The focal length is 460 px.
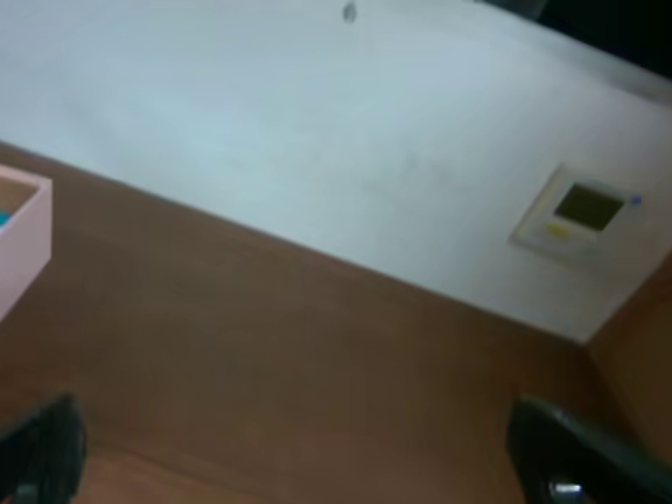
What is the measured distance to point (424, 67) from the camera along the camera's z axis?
23.07 inches

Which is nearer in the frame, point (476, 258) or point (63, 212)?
point (63, 212)

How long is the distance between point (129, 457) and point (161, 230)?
33.8cm

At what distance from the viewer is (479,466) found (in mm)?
506

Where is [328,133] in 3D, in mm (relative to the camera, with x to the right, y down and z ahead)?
(-12, -165, 636)

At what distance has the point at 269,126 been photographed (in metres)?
0.632

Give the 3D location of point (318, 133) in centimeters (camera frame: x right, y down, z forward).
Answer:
(-2.5, -16.6, 63.6)

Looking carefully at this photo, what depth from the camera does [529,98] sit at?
603mm

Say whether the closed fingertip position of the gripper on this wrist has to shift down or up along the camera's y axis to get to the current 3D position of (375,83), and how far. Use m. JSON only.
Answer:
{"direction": "up", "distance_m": 0.255}

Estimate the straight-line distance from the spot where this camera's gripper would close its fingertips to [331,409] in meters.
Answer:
0.416

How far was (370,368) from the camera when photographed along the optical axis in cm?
56.5

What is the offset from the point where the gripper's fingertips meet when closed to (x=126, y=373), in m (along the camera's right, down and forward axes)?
(-0.196, 0.083, 0.331)

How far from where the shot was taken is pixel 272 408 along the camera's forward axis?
0.460 m

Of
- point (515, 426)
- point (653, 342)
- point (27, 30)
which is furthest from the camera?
point (653, 342)

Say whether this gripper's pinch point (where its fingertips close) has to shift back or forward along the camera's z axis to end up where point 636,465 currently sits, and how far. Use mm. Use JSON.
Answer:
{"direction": "back", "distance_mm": 27}

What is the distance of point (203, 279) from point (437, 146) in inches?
14.37

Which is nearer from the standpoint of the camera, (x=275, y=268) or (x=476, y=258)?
(x=275, y=268)

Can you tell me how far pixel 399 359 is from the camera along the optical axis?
601 millimetres

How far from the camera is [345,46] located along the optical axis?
1.887ft

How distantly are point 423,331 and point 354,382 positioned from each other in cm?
17.6

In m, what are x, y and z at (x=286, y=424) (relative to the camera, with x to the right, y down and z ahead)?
(-0.050, 0.173, 0.451)

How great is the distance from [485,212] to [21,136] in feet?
2.326

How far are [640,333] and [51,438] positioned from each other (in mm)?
825

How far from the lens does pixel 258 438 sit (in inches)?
16.77

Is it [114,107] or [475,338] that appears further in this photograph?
[475,338]

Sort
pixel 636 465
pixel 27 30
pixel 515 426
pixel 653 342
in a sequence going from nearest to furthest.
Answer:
pixel 636 465 → pixel 515 426 → pixel 27 30 → pixel 653 342

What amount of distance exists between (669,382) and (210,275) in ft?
2.095
